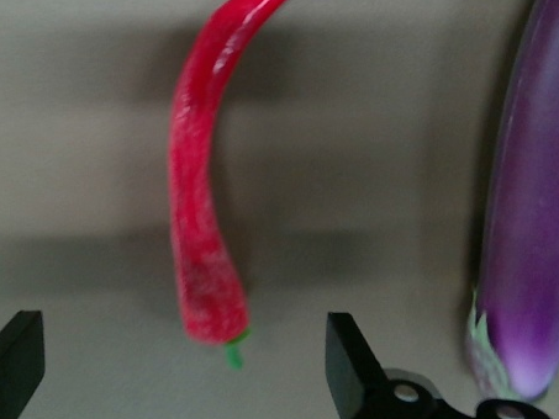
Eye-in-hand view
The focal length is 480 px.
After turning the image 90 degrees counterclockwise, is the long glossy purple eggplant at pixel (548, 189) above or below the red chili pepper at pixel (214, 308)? above
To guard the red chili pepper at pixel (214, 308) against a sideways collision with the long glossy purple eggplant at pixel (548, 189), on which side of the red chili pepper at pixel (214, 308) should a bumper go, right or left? right
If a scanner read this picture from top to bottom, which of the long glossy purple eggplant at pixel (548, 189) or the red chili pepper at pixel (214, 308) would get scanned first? the long glossy purple eggplant
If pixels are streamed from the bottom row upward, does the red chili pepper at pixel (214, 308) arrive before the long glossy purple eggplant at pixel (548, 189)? yes
